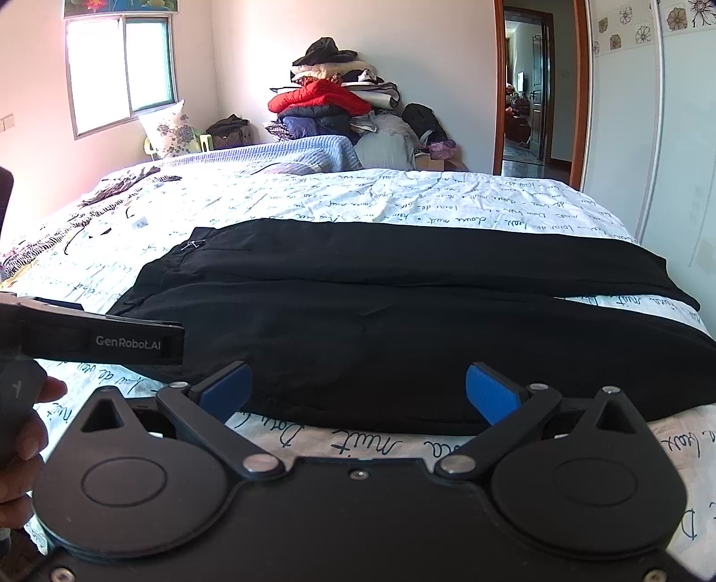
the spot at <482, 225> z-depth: 1.6 feet
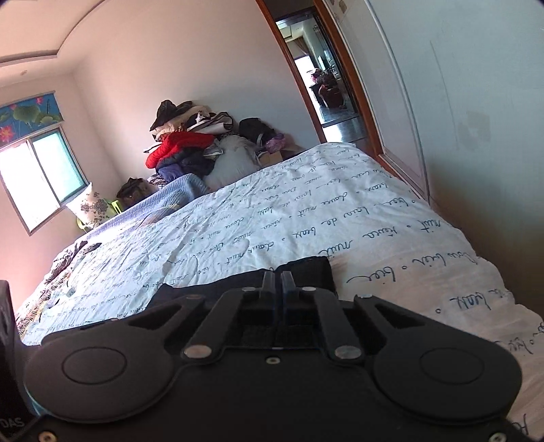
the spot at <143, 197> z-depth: 9.7 feet
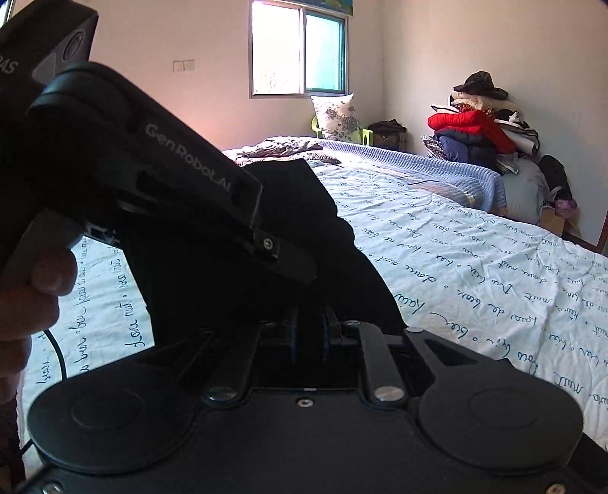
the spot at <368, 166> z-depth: 4.3 feet
